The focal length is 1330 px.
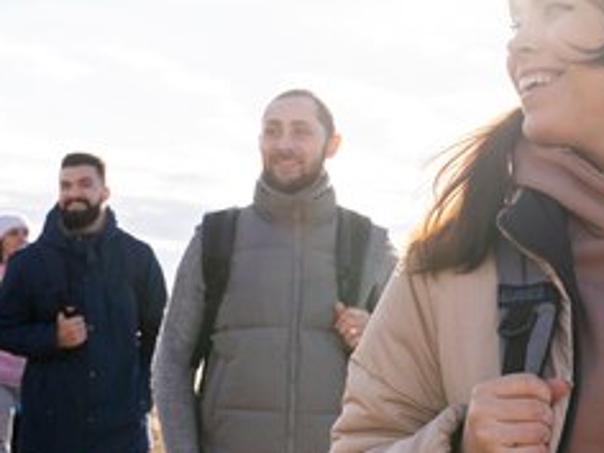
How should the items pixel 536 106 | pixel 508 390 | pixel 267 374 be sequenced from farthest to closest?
pixel 267 374 > pixel 536 106 > pixel 508 390

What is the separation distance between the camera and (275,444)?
419 cm

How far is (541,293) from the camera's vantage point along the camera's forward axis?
1.84 metres

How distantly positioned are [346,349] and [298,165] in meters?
0.63

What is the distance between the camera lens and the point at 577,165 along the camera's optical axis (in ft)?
6.47

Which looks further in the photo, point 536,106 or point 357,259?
point 357,259

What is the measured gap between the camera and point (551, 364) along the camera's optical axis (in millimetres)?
1809

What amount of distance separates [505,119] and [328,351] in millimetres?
2287

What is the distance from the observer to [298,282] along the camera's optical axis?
14.2ft

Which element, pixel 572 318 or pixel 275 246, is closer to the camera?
pixel 572 318

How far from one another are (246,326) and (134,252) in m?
2.40

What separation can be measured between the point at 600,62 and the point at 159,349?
2680 mm

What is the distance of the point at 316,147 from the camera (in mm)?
4410

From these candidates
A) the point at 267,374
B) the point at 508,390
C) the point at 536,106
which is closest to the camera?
the point at 508,390

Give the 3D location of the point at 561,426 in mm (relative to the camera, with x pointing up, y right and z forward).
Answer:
(-267, 348, 1758)

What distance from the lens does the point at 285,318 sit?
14.2ft

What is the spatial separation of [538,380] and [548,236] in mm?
249

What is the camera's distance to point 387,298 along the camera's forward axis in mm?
2028

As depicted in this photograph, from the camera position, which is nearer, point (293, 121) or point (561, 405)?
point (561, 405)

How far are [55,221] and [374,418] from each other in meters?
4.80

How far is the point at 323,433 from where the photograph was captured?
419 cm

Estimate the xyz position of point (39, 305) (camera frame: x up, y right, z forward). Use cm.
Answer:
(-38, -125, 642)

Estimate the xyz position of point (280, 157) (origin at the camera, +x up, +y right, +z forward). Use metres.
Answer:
(0.23, -0.07, 4.38)
